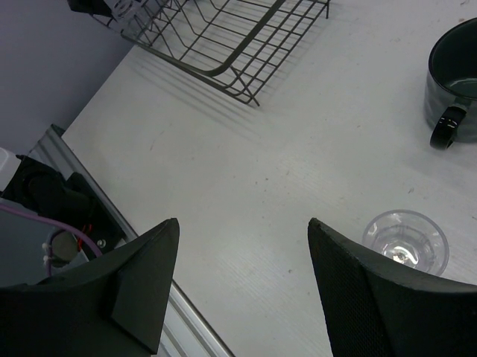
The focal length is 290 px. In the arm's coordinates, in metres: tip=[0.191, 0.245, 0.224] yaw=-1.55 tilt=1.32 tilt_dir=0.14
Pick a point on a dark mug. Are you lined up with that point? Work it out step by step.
Dark mug: at (451, 113)
Going straight down, the gripper lands at: (324, 269)
Gap right in the picture ≈ 0.137 m
Gap up in the picture ≈ 0.114 m
Picture right, in the arm's axes = (cos(yaw), sin(yaw)) = (cos(-1.55), sin(-1.55)) = (0.021, -1.000)
Picture up, in the arm's axes = (-sin(yaw), cos(yaw)) = (1.000, 0.021)
Move = gap right × picture right + gap up × picture up = 0.137 × (0.021, -1.000) + 0.114 × (1.000, 0.021) = (0.117, -0.135) m
Goal = tip + move = (0.191, 0.245) + (0.117, -0.135) = (0.308, 0.110) m
Length of the move = √(0.117² + (-0.135)²) = 0.179 m
Lined up (within 0.02 m)? 0.179 ≥ 0.02, so no
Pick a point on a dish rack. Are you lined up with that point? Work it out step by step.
Dish rack: at (252, 33)
Going straight down, the gripper lands at: (324, 269)
Gap right in the picture ≈ -0.035 m
Gap up in the picture ≈ 0.262 m
Picture right, in the arm's axes = (cos(yaw), sin(yaw)) = (cos(-1.55), sin(-1.55)) = (0.021, -1.000)
Picture up, in the arm's axes = (-sin(yaw), cos(yaw)) = (1.000, 0.021)
Move = gap right × picture right + gap up × picture up = -0.035 × (0.021, -1.000) + 0.262 × (1.000, 0.021) = (0.261, 0.041) m
Goal = tip + move = (0.191, 0.245) + (0.261, 0.041) = (0.452, 0.286) m
Length of the move = √(0.261² + 0.041²) = 0.264 m
Lined up (within 0.02 m)? 0.264 ≥ 0.02, so no
